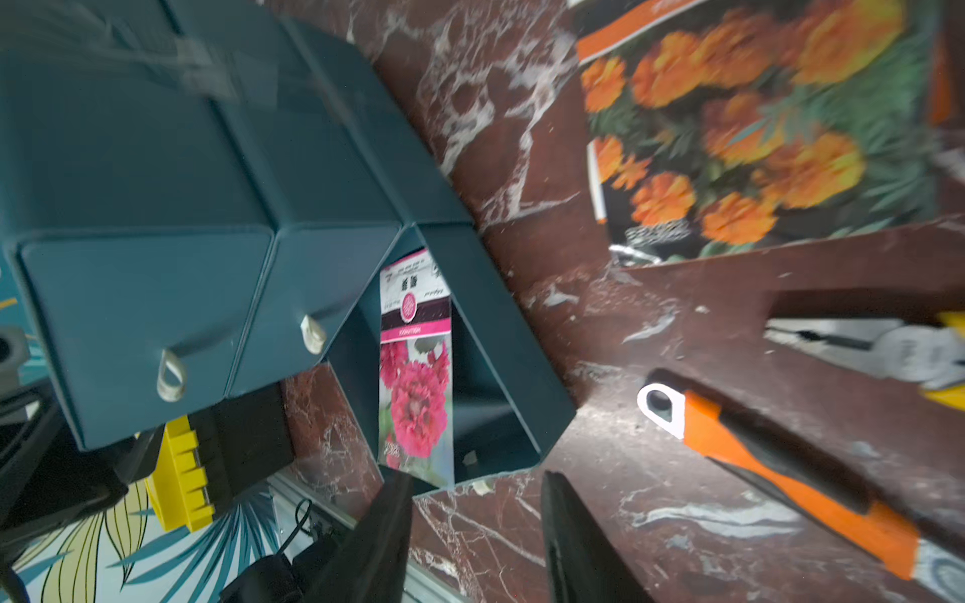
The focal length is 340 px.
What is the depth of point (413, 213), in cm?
22.0
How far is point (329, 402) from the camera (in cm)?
49.4
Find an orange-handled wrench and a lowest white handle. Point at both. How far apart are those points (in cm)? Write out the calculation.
Orange-handled wrench: pixel (755, 453), depth ~ 17.2 cm
Lowest white handle: pixel (169, 390), depth ~ 17.9 cm
Difference in the image plane ~ 30.5 cm
Depth difference = 17.9 - 17.2 = 0.7 cm
Total distance = sqrt(difference in the image plane**2 + depth difference**2) = sqrt(30.5**2 + 0.7**2) = 30.5 cm
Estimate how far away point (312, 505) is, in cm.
58.6
